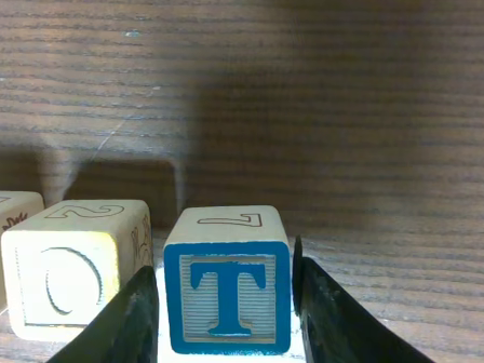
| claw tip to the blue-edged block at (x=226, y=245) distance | 0.024 metres |
